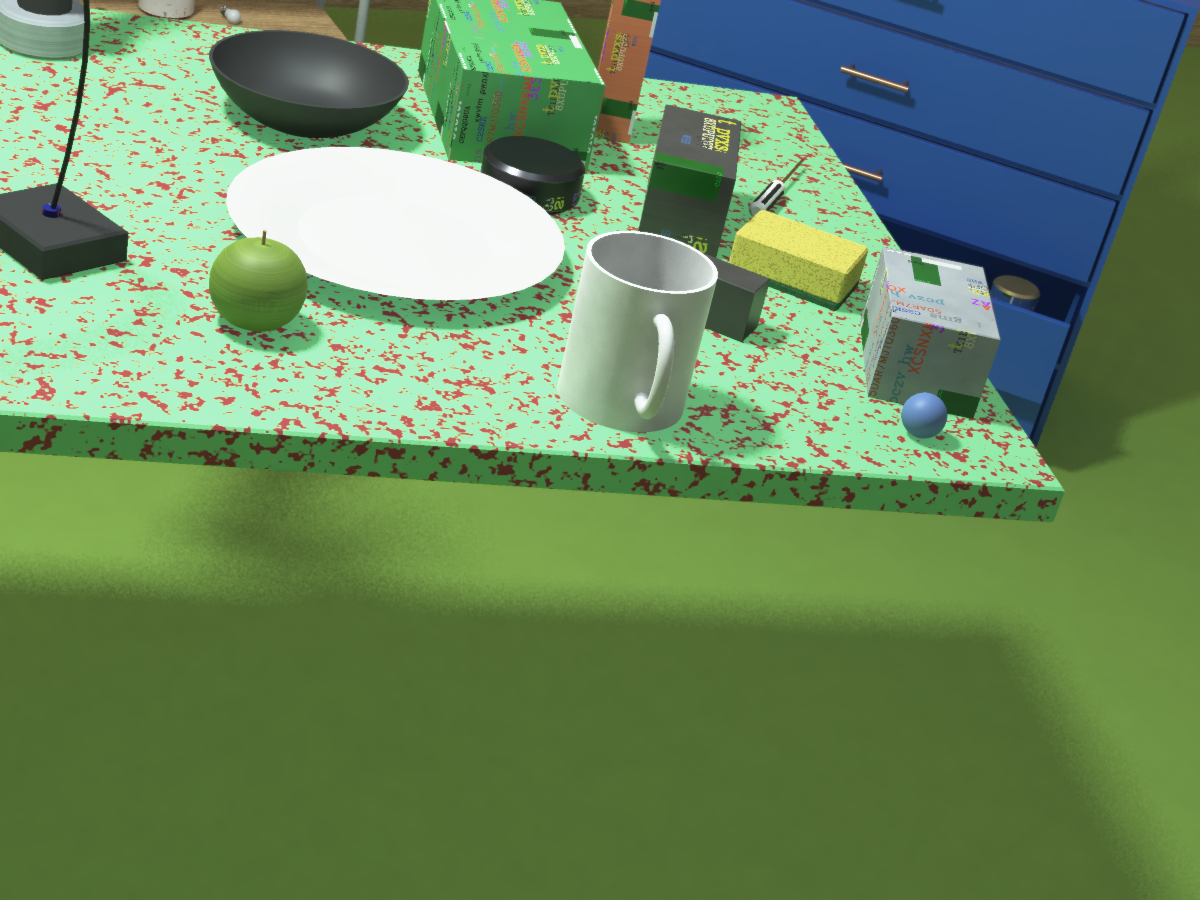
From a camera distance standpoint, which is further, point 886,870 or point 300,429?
point 886,870

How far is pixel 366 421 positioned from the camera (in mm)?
1230

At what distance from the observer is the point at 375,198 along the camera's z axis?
4.960 ft

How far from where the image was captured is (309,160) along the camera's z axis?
4.968 feet

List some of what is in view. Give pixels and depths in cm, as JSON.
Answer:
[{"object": "ball", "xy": [924, 415], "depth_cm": 133.9}]

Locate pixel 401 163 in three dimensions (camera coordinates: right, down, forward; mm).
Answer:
(-161, -232, 1546)

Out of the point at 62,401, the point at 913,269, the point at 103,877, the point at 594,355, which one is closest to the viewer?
the point at 62,401

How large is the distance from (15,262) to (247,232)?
0.536 ft

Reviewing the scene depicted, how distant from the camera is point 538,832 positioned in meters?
2.100

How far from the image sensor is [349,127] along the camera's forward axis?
1.572m

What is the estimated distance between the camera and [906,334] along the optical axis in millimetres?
1369

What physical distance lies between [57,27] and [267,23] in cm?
104.9

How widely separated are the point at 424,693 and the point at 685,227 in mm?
906

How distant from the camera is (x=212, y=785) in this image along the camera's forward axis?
206.1cm

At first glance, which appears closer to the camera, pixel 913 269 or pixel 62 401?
pixel 62 401

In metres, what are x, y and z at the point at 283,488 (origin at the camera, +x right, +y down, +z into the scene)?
(-0.427, 0.052, 2.573)

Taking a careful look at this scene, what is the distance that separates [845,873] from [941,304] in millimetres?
946

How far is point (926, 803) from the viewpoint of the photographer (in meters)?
2.275
